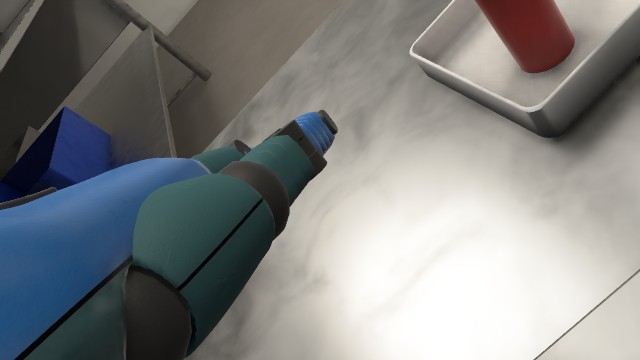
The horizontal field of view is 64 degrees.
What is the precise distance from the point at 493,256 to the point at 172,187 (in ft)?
0.711

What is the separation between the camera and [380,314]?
0.308 m

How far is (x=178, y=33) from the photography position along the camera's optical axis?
442.8 centimetres

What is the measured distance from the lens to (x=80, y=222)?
0.262 feet

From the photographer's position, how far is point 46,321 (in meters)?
0.062

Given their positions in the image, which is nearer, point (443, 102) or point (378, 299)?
point (378, 299)

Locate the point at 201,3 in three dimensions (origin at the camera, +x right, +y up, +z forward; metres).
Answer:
(-1.032, 1.538, 4.449)

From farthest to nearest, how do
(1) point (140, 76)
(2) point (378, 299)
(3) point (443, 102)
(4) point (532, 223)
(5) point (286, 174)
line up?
1. (1) point (140, 76)
2. (3) point (443, 102)
3. (2) point (378, 299)
4. (4) point (532, 223)
5. (5) point (286, 174)

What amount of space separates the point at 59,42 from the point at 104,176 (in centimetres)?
328.1

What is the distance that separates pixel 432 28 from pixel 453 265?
186 mm

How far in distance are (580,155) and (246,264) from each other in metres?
0.233

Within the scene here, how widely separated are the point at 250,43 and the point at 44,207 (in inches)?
123.81

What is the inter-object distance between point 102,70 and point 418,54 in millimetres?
4796

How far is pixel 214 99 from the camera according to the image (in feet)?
9.825

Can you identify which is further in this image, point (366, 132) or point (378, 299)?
point (366, 132)

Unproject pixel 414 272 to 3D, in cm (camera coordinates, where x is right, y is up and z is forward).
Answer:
(5.7, -5.6, 30.8)

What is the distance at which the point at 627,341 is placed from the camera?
0.203 meters

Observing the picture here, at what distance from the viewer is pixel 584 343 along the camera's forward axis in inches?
8.39

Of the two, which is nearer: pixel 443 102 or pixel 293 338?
pixel 293 338

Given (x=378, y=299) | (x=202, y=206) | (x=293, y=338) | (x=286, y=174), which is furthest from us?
(x=293, y=338)

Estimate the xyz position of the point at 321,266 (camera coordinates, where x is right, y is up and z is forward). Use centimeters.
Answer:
(0.1, -6.2, 36.6)

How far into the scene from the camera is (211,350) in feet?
1.312

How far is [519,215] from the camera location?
11.04 inches
